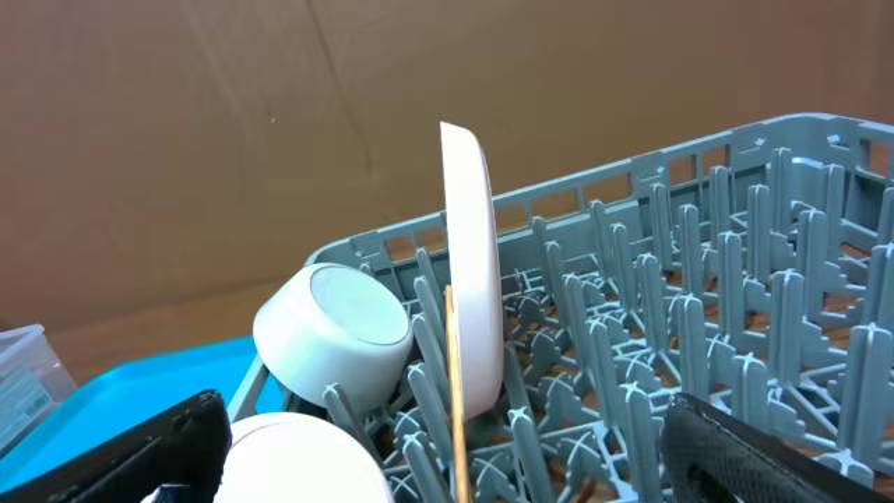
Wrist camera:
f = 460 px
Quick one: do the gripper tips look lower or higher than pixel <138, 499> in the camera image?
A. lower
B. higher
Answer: B
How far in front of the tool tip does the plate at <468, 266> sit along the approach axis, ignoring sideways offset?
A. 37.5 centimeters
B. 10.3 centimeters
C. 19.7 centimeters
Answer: B
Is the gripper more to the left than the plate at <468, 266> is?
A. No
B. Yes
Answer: B
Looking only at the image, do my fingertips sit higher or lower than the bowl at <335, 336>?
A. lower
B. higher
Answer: A
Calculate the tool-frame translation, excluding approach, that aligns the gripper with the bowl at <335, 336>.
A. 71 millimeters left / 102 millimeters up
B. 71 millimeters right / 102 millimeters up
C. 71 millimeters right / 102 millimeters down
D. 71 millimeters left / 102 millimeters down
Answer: D
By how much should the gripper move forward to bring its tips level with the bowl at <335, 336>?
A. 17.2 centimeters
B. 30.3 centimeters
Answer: A
